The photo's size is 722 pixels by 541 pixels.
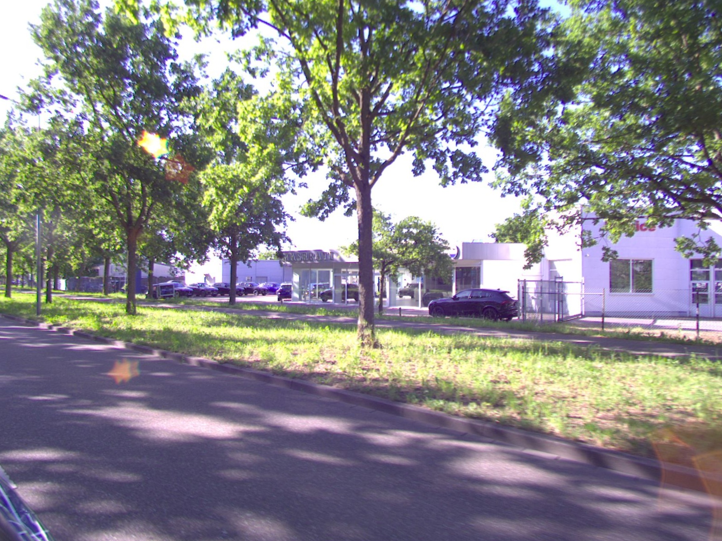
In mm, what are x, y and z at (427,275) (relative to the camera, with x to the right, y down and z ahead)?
(2861, 184, 19554)

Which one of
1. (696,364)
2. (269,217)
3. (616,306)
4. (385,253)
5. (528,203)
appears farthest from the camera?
(616,306)

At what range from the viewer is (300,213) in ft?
38.2

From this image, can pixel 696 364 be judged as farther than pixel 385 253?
No

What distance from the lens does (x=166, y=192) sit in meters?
15.2

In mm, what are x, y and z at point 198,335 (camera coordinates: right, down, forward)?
(-4298, 1670, 12034)

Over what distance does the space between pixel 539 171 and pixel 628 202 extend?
280 centimetres

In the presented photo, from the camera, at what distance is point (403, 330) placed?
459 inches

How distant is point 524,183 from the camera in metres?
14.6

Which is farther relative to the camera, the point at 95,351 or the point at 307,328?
the point at 307,328

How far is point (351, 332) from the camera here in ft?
39.3

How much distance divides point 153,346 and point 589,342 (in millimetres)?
9739

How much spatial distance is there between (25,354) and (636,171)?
15.4 meters

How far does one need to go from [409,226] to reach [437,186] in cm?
582

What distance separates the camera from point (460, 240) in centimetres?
3708

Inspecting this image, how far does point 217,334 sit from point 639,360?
31.0 ft

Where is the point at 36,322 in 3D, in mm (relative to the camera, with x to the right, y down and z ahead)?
(-11838, 1831, 16592)

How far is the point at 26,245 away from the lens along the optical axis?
35.5 m

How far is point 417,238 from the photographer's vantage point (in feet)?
62.3

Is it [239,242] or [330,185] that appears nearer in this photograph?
[330,185]

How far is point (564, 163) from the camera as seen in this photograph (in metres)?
12.2

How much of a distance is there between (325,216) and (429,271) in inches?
309

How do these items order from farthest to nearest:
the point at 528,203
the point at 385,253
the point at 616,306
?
the point at 616,306
the point at 385,253
the point at 528,203
